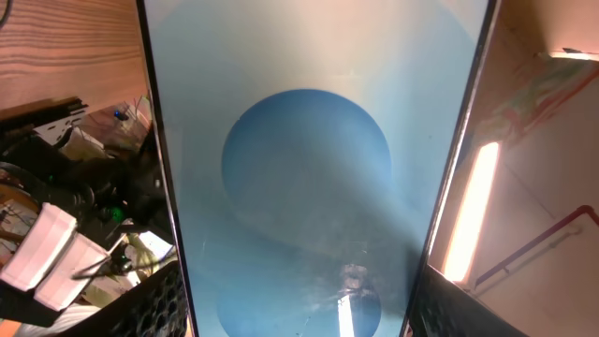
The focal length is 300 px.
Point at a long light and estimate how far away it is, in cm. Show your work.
Pixel: (468, 215)
Opposite edges: (460, 208), (483, 214)
Apparent size = √((483 - 460)² + (214 - 208)²) = 24 px
Real size ≈ 15.5 cm
Depth = focal length × real size / apparent size = 300 × 15.5 / 24 = 193.8 cm
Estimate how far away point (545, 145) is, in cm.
223.1
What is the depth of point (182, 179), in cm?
7.5
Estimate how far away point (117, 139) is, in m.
2.29
